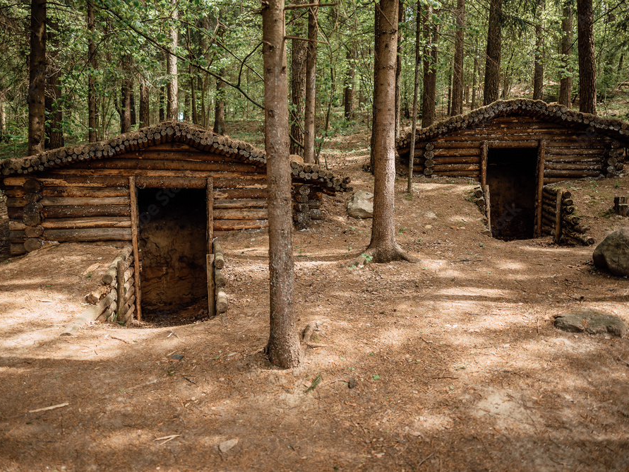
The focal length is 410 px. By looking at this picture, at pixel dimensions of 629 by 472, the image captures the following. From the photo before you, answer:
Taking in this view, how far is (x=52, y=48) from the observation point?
33.7 feet

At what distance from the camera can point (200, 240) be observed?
472 inches

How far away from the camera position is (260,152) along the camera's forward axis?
9510mm

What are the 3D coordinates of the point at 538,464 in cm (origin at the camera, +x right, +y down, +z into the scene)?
(171, 175, 316)

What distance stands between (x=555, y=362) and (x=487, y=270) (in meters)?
3.46

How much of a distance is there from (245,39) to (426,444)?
12.7 meters

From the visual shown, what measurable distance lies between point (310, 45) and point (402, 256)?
6.39 m

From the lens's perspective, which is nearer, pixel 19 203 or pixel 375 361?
pixel 375 361

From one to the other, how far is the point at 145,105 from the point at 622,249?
47.4 feet

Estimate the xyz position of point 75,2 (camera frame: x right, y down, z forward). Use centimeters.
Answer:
(-536, -523, 913)

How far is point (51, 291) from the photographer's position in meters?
6.76

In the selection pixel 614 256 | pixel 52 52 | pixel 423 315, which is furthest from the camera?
pixel 52 52

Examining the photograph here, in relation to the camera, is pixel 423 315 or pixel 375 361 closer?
pixel 375 361

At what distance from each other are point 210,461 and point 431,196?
34.4 ft

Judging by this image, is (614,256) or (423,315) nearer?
(423,315)

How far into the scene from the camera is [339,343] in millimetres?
4937

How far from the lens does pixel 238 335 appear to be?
5403 mm

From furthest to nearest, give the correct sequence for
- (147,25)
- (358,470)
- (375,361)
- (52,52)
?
1. (52,52)
2. (147,25)
3. (375,361)
4. (358,470)

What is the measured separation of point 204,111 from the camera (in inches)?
640

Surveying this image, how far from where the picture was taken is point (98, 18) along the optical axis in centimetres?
936

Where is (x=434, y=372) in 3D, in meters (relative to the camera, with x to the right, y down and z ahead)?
(1.27, 1.45, 4.37)

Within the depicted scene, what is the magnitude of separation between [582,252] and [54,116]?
49.6 feet

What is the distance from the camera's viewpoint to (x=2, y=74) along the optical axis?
50.5ft
